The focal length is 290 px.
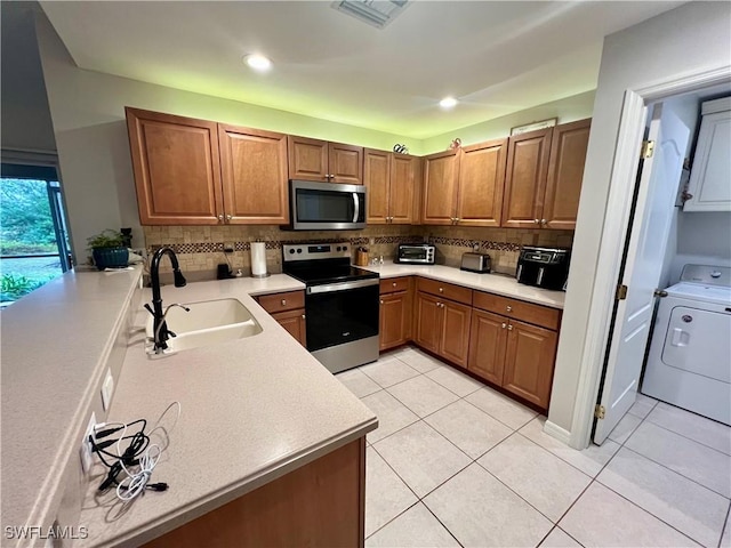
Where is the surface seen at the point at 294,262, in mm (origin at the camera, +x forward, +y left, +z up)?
(2863, 694, 117)

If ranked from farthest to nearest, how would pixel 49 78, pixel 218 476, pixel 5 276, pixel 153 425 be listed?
pixel 5 276 → pixel 49 78 → pixel 153 425 → pixel 218 476

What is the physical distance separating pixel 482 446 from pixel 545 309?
100 centimetres

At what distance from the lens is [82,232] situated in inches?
81.4

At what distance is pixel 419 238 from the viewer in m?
3.79

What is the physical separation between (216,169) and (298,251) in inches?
39.2

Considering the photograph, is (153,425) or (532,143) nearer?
(153,425)

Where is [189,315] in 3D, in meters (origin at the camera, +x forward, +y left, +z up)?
(1.88, 1.13, -0.27)

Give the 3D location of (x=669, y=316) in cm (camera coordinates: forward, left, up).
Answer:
(228, -235, -33)

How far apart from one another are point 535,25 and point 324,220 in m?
1.87

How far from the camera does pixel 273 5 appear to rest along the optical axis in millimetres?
1341

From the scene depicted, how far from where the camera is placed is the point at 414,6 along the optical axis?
1.33 m

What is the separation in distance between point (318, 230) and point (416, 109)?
4.57 feet

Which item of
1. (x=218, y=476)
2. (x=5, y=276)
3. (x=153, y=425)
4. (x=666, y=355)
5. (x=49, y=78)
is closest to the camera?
(x=218, y=476)

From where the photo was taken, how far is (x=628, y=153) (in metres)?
1.51

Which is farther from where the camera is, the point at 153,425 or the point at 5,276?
the point at 5,276

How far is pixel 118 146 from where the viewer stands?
6.91ft

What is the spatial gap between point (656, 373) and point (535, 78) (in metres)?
2.48

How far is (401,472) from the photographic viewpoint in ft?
5.58

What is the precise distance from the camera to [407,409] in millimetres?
2240

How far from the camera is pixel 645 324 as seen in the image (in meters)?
2.09

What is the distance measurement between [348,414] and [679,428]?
8.67ft

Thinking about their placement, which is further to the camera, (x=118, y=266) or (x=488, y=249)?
(x=488, y=249)
